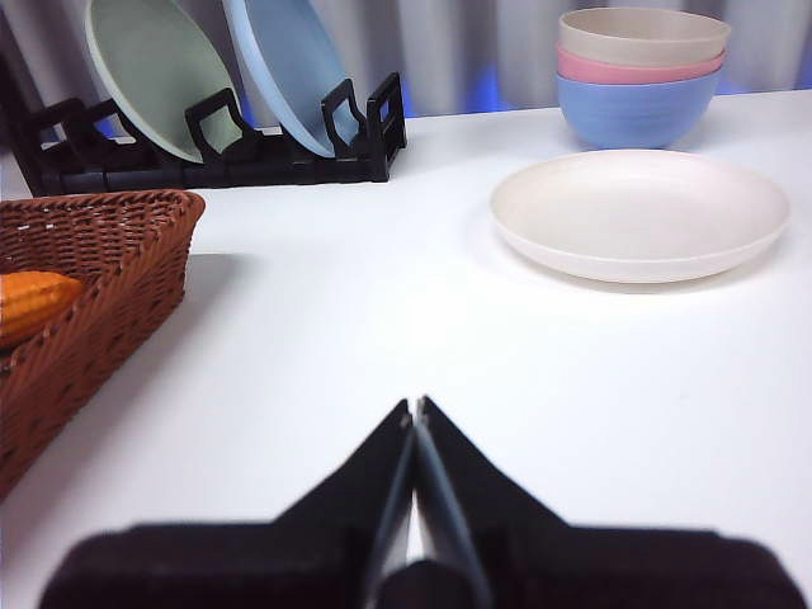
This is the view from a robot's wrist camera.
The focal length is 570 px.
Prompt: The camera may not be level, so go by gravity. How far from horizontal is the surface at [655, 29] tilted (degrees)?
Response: 74

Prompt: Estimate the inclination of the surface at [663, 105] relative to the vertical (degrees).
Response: 16

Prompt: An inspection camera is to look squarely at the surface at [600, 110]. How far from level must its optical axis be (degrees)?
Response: 18

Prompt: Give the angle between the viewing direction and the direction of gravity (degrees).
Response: 58

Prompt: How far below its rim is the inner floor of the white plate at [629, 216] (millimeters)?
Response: 25

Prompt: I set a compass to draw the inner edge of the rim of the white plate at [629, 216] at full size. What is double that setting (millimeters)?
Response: 189

